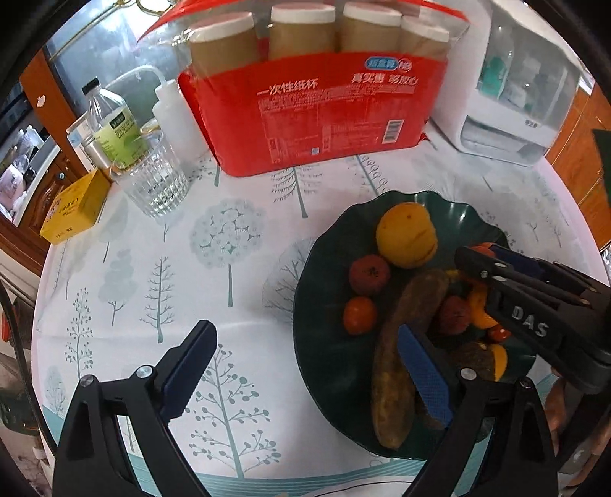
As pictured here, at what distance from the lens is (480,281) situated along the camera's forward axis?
0.123 metres

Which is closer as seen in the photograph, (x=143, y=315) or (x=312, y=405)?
(x=312, y=405)

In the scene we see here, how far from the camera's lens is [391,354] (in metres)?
0.140

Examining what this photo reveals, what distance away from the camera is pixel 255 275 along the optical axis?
0.706ft

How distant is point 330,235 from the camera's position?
0.199 metres

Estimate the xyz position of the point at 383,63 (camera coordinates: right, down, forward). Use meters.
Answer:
(0.075, -0.183, 0.154)

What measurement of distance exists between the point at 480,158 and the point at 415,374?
373 mm

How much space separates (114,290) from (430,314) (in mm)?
333

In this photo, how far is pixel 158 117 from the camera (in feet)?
0.760

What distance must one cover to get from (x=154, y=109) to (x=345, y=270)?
1.059 feet

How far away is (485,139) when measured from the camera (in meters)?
0.252

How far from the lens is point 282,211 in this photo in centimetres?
24.7

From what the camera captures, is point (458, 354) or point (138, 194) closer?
point (458, 354)

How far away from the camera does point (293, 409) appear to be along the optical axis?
0.528 ft

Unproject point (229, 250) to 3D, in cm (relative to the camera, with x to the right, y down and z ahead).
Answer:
(-7.5, -0.8, 23.0)

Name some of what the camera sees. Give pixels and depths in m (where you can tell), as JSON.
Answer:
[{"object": "yellow box", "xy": [73, 210]}, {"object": "brownish banana", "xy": [397, 367], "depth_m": 0.134}, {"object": "glass", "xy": [157, 180]}]

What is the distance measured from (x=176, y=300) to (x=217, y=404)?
0.357ft

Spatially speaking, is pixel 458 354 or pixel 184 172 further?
pixel 184 172
